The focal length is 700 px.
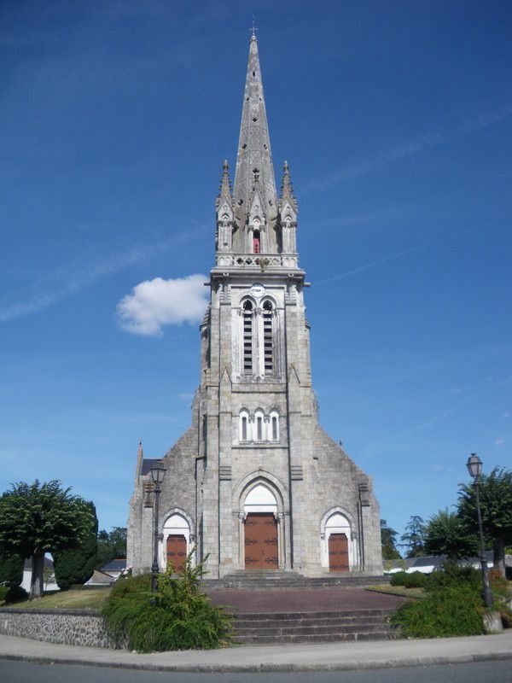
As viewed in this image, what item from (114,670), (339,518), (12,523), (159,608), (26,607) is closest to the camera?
(114,670)

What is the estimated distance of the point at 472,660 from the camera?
47.9 ft

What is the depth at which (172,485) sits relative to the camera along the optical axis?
1565 inches

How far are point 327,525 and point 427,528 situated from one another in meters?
6.04

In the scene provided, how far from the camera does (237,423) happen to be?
39.6 m

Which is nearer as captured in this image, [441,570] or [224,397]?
[441,570]

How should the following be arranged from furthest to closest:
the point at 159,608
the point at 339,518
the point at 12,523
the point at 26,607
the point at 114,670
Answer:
1. the point at 339,518
2. the point at 12,523
3. the point at 26,607
4. the point at 159,608
5. the point at 114,670

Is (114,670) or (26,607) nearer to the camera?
(114,670)

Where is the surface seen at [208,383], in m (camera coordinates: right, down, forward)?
(-2.71, 2.41, 39.84)

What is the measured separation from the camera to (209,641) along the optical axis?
17375 millimetres

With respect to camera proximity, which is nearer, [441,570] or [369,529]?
[441,570]

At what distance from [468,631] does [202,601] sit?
704 cm

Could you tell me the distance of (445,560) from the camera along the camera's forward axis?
872 inches

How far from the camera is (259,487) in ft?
127

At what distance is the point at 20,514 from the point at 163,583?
56.8 ft

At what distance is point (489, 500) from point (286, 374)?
13.2 m

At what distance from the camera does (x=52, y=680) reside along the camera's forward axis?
13.6 metres

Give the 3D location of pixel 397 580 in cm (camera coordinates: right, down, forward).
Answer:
(619, 1045, 3053)

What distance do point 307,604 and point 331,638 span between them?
430 centimetres

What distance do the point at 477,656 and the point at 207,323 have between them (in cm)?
3332

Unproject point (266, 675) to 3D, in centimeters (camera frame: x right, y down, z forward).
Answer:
(21, 662, 1381)

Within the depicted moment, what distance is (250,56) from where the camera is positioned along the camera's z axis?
51.7m

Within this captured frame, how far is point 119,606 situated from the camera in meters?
19.0
